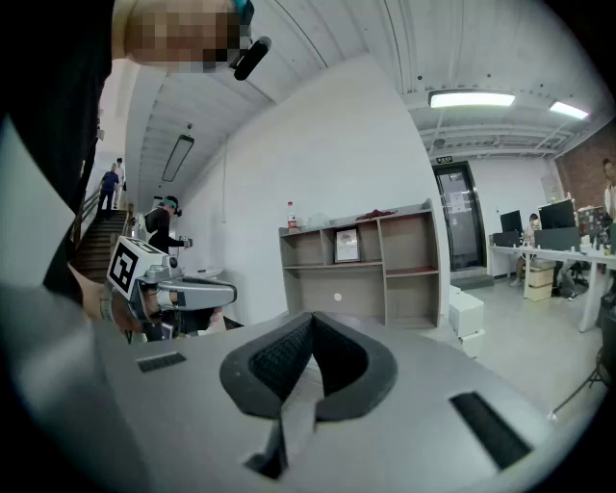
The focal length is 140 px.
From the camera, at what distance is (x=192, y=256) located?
7.975 ft

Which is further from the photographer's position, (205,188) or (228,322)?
(205,188)

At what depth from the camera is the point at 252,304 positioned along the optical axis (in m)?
1.387

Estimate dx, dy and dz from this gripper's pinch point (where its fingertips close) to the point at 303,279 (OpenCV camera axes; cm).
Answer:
(-4.3, 21.2, 93.7)

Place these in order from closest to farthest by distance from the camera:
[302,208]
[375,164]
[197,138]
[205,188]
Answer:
[375,164] < [302,208] < [197,138] < [205,188]

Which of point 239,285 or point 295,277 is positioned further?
point 239,285

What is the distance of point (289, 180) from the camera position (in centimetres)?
110.1

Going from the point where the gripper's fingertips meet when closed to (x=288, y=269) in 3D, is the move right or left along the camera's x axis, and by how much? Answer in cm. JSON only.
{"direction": "left", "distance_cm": 14.9}

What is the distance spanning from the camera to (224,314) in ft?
5.772

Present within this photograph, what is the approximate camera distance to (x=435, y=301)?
21.91 inches

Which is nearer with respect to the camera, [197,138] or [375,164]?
[375,164]

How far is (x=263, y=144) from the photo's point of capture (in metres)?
1.274

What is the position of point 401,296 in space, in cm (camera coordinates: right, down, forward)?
(50.8, 29.2, 70.6)

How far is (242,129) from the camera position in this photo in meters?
1.511

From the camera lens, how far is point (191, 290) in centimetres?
15.5

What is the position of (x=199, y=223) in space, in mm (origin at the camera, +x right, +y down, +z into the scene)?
(-1912, -341, 2147)

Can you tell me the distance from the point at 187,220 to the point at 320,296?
3354 millimetres

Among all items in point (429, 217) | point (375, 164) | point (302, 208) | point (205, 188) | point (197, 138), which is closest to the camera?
point (429, 217)

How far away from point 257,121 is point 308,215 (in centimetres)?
140.0

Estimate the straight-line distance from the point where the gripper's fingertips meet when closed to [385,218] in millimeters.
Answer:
672

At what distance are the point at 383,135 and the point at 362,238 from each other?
2.185 feet

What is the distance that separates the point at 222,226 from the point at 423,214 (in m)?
1.966

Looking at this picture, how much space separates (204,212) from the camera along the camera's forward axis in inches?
79.38

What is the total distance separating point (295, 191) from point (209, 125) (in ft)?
5.559

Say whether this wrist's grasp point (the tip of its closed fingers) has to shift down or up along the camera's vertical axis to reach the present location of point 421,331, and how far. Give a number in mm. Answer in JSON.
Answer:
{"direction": "down", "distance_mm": 358}

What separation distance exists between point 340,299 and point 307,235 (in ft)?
1.601

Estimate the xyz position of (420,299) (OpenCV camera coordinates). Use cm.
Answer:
(59.8, 30.8, 65.4)
